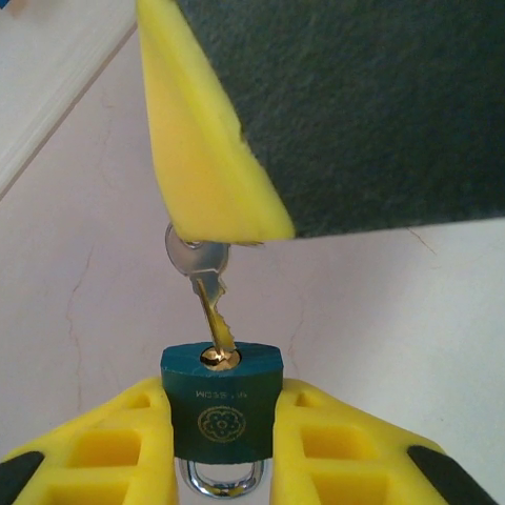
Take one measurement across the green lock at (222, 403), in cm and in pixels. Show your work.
Real size ~ 2.1 cm
Edge pixels: (169, 403), (275, 403)
Size in the image = 275 - 169 = 106 px
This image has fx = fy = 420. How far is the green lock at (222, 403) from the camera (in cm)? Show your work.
Depth = focal length * real size / size in the image = 420 * 2.1 / 106 = 8.3 cm
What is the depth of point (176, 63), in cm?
4.5
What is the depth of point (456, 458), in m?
0.19
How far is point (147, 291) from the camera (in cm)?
33.0
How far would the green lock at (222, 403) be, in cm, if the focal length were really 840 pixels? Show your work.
Depth = focal length * real size / size in the image = 840 * 2.1 / 106 = 16.6 cm
